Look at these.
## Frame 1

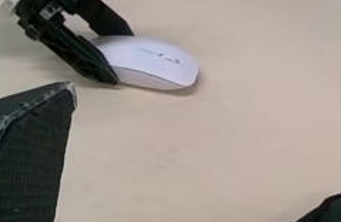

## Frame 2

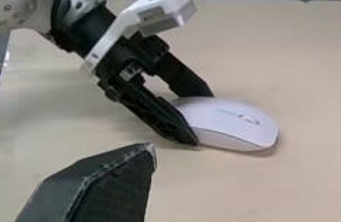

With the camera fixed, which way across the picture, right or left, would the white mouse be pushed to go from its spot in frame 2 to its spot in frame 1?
left

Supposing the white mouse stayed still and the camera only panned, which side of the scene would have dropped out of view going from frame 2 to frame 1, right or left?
left

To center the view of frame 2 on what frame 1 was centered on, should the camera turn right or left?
right

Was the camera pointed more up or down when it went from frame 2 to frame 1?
down

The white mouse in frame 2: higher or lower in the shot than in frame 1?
lower

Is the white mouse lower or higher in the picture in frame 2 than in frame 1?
lower

